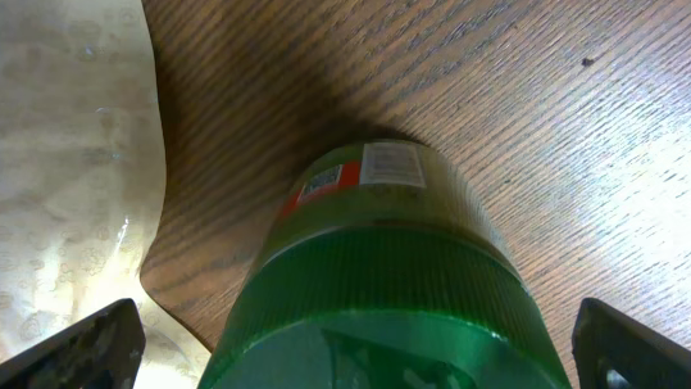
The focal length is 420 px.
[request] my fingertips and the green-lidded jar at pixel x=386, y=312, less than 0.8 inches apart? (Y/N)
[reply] N
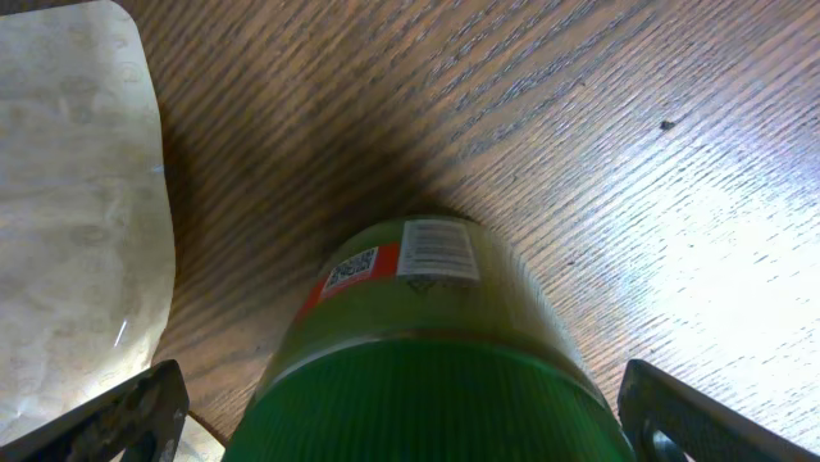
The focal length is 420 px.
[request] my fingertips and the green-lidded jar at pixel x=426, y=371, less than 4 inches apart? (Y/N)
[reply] Y
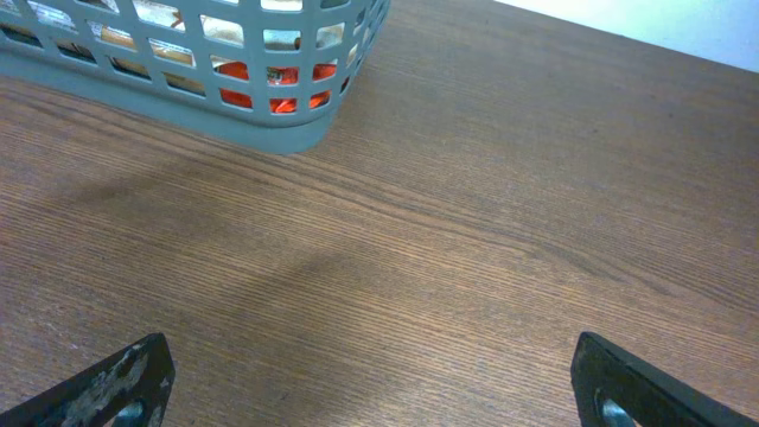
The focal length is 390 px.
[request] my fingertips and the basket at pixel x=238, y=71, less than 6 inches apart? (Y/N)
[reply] N
